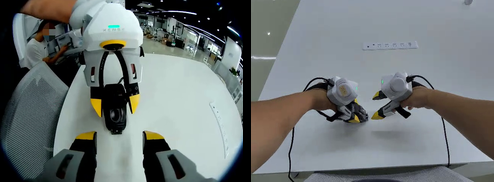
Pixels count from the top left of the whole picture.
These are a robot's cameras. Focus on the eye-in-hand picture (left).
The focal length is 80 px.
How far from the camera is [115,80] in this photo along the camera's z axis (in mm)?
303

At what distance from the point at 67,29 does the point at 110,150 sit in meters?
2.75

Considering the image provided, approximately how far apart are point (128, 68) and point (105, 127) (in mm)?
144

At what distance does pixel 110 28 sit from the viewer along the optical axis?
63mm

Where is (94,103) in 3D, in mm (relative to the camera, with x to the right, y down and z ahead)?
(-50, 24, 151)

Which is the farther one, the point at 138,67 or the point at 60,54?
the point at 60,54

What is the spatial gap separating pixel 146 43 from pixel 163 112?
4.07 meters

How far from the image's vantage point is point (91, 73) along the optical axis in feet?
0.45

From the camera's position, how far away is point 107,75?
1.078 ft

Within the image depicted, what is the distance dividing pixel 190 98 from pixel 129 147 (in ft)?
0.89

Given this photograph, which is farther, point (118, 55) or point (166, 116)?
point (166, 116)

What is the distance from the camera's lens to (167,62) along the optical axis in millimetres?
421

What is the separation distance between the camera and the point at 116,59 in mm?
433

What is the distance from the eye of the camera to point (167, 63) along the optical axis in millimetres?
411

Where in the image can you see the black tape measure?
(114,114)

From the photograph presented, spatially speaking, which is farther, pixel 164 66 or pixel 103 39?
pixel 164 66

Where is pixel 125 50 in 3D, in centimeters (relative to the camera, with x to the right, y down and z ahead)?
(0.7, -6.8, 12.7)

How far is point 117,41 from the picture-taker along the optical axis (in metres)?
0.07
